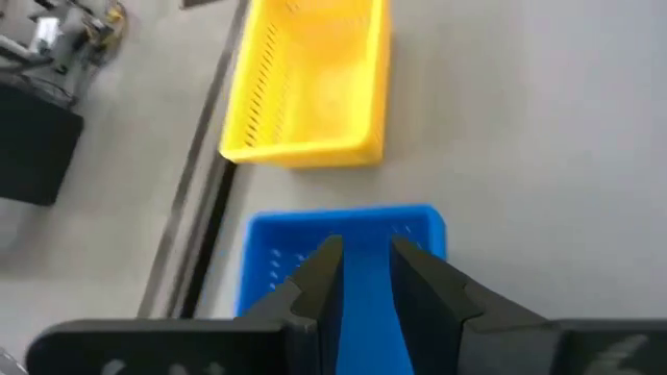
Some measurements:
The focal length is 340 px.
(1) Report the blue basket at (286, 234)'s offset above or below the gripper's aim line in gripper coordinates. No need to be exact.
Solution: 4 centimetres down.
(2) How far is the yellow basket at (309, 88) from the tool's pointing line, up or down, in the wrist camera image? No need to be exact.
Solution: 4 centimetres up.
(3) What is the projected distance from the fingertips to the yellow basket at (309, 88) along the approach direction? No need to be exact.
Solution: 23 centimetres.
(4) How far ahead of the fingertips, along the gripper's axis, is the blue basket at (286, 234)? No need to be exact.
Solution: 9 centimetres.
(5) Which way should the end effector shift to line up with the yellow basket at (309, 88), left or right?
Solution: Left.
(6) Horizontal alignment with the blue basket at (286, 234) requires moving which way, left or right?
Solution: Left.
